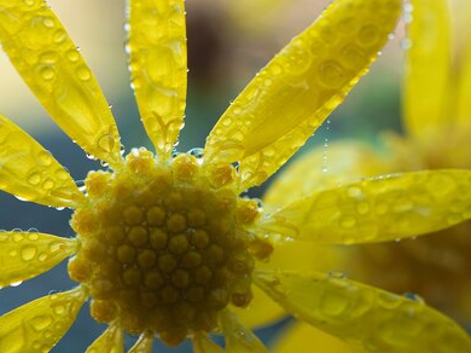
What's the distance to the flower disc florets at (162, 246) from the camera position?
7.6 centimetres
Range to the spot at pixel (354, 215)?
7.8 centimetres
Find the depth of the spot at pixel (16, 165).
7.8 centimetres
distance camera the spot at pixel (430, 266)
9.7 centimetres
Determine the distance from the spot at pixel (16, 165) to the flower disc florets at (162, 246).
1.0 centimetres
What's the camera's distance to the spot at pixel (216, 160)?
7.9 centimetres
